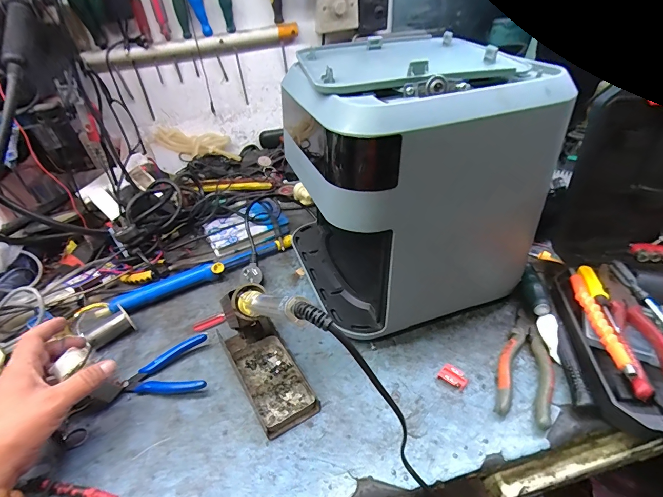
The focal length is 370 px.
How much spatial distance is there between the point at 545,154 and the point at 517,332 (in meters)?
0.225

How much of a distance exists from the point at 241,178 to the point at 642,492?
56.65 inches

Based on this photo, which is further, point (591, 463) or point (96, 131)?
point (96, 131)

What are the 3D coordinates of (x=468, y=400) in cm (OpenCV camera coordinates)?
(15.9, 17.7, 42.5)

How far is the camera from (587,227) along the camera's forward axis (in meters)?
0.582

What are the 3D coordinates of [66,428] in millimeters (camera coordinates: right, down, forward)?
(-313, 214, 418)

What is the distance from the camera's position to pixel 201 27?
768 mm

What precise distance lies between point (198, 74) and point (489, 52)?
63.0 cm

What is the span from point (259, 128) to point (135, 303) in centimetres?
55.4

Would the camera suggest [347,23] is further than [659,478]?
No

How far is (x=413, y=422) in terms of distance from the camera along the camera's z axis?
1.340 feet

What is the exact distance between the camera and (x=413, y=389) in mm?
440

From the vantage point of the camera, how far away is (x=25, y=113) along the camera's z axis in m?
0.502

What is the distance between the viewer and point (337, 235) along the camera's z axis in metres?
0.643

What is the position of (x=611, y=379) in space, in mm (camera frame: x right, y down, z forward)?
(325, 152, 431)

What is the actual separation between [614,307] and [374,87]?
0.391 metres

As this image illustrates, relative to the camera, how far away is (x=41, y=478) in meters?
0.372

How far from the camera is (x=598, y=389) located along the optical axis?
407 millimetres

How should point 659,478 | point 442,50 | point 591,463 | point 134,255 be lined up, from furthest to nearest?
point 659,478 > point 134,255 > point 442,50 > point 591,463

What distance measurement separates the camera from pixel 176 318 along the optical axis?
1.823 ft

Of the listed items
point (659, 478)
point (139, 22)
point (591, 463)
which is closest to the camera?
point (591, 463)

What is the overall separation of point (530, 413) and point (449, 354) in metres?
0.107

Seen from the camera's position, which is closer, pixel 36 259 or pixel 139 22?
pixel 36 259
